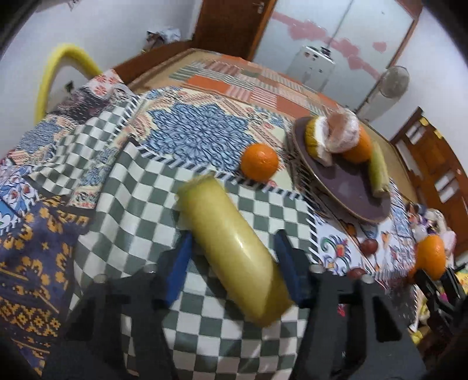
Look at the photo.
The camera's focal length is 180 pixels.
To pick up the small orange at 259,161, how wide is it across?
3.5 centimeters.

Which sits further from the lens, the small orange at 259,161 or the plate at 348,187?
The plate.

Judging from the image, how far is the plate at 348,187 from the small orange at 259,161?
14.3 centimeters.

